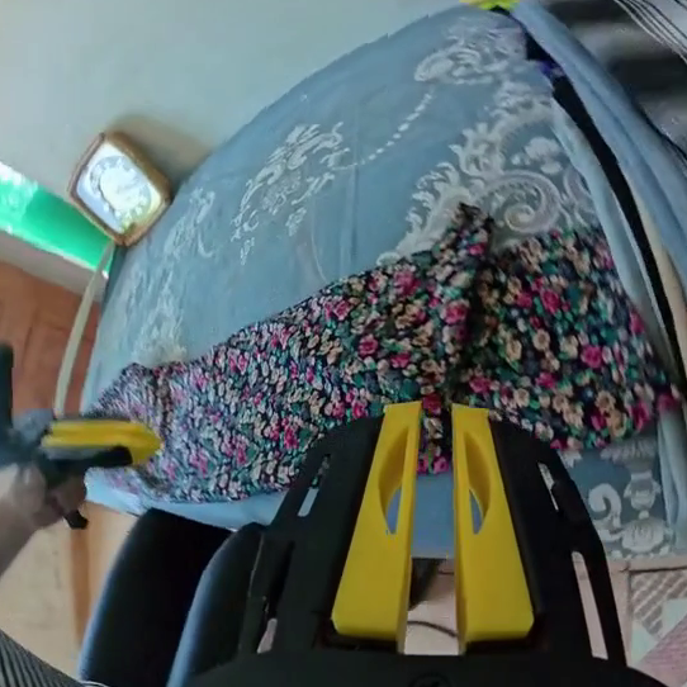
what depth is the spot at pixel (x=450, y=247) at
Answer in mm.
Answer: ~301 mm
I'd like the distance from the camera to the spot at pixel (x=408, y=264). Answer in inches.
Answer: ~13.0 in
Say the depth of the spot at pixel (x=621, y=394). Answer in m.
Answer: ~0.168 m
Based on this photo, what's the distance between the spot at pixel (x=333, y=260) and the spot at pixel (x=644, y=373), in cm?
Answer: ~34.2 cm
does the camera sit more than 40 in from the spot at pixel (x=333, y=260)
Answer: no
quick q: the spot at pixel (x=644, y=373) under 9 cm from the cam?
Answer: no
